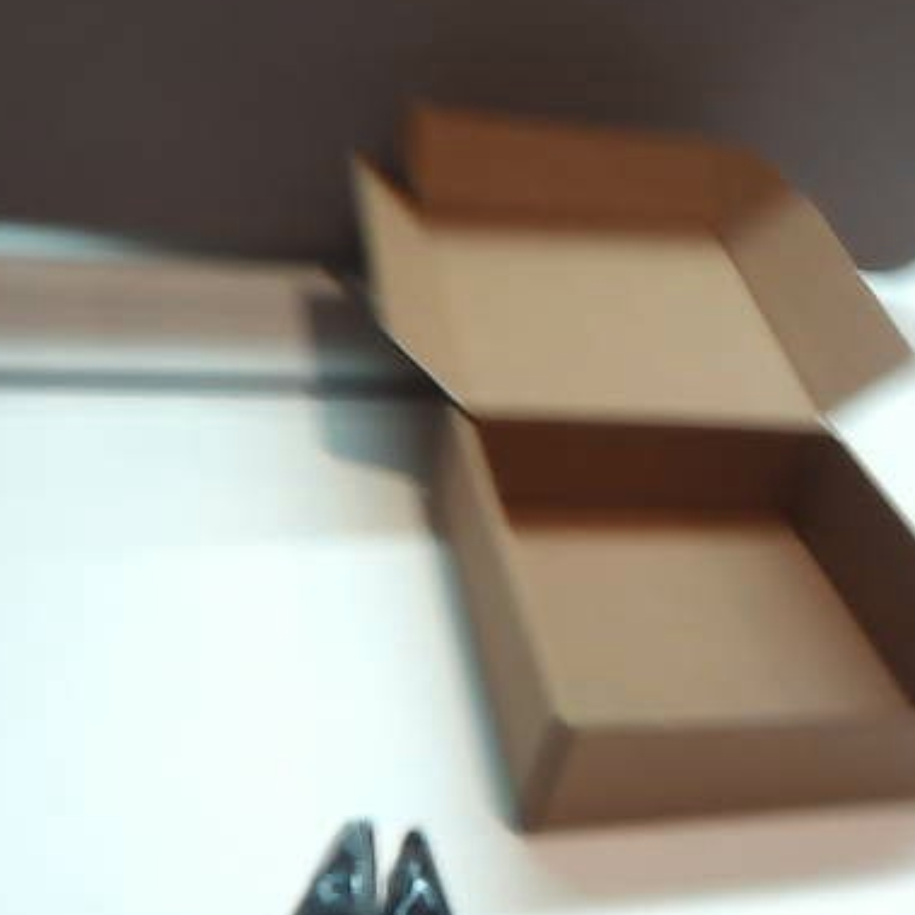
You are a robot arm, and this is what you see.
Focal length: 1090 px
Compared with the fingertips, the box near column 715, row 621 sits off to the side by 11.2 centimetres to the right.
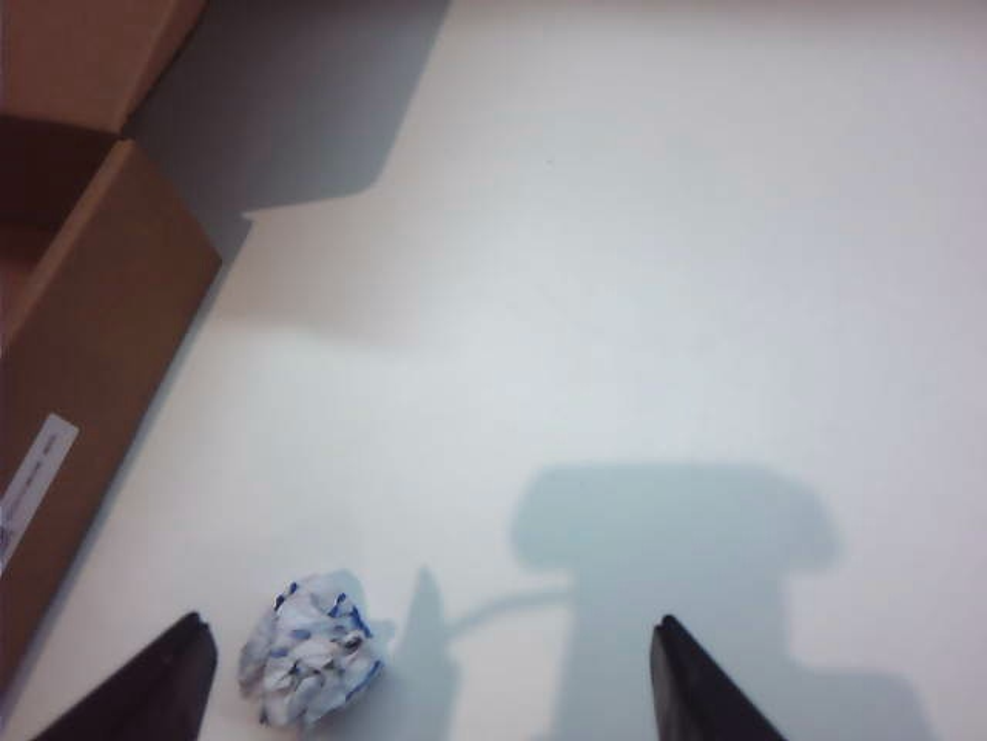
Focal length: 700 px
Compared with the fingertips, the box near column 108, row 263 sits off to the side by 10.3 centimetres to the left.
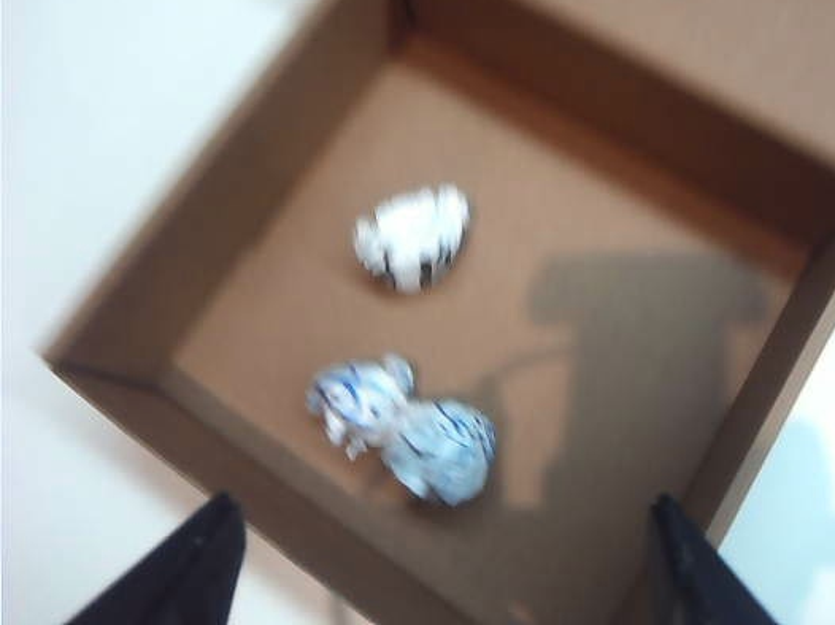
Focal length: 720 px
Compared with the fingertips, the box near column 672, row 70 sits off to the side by 5.7 centimetres to the right.
